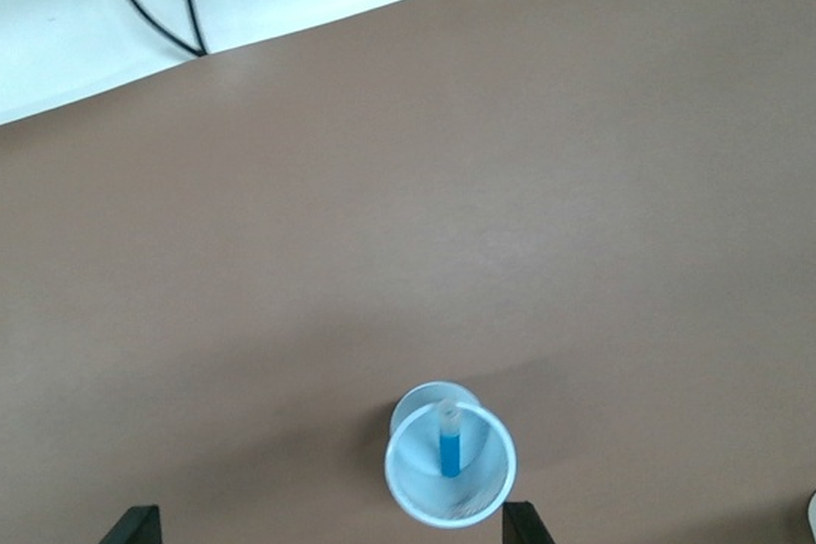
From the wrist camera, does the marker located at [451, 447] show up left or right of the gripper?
Right.
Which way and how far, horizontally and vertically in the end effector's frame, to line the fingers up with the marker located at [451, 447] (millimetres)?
Right: 74 millimetres, down: 81 millimetres.
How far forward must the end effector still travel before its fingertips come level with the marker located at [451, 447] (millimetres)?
262 millimetres.
